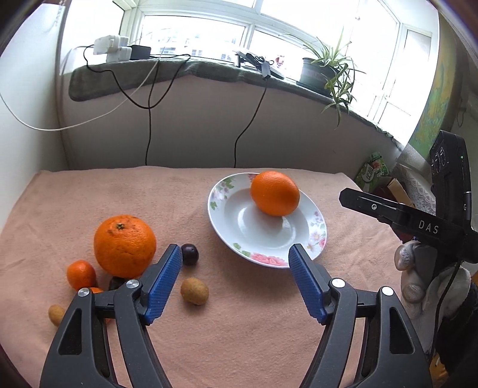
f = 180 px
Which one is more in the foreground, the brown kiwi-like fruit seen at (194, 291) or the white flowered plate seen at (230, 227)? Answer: brown kiwi-like fruit
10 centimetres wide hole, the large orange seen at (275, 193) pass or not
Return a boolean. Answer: True
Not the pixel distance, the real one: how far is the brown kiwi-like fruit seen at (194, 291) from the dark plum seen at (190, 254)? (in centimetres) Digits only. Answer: 4.7
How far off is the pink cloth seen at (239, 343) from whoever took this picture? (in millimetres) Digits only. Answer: 142
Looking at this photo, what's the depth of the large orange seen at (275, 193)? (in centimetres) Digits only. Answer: 25.1
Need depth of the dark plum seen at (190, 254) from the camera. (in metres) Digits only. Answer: 0.196
